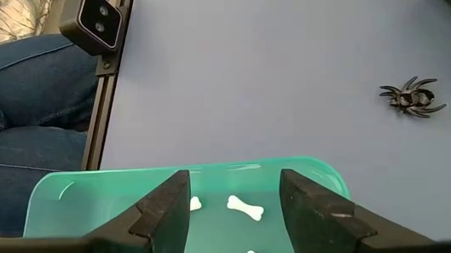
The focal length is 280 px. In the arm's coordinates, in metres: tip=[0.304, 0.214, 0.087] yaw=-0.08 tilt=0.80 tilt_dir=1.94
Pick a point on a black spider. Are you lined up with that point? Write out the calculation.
Black spider: pixel (413, 96)
Going straight down, the gripper lands at: (278, 207)
Error right in the image ≈ 0.088 m
Error up in the image ≈ 0.063 m
Image right, in the arm's axes = (cos(yaw), sin(yaw)) = (cos(-0.08), sin(-0.08)) = (0.997, -0.080)
Image up, in the arm's axes = (-sin(yaw), cos(yaw)) = (0.080, 0.997)
Move = error right × image right + error up × image up = 0.088 × (0.997, -0.080) + 0.063 × (0.080, 0.997) = (0.093, 0.056) m
New position = tip + move = (0.304, 0.214) + (0.093, 0.056) = (0.397, 0.270) m
Length of the move = √(0.093² + 0.056²) = 0.109 m
Lined up (within 0.02 m)? 0.109 ≥ 0.02, so no
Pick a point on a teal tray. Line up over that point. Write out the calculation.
Teal tray: pixel (108, 198)
Going straight down, the gripper lands at: (278, 207)
Error right in the image ≈ -0.133 m
Error up in the image ≈ 0.010 m
Image right, in the arm's axes = (cos(yaw), sin(yaw)) = (cos(-0.08), sin(-0.08)) = (0.997, -0.080)
Image up, in the arm's axes = (-sin(yaw), cos(yaw)) = (0.080, 0.997)
Move = error right × image right + error up × image up = -0.133 × (0.997, -0.080) + 0.010 × (0.080, 0.997) = (-0.132, 0.021) m
New position = tip + move = (0.304, 0.214) + (-0.132, 0.021) = (0.172, 0.235) m
Length of the move = √((-0.132)² + 0.021²) = 0.134 m
Lined up to begin with (within 0.02 m)? 0.134 ≥ 0.02, so no
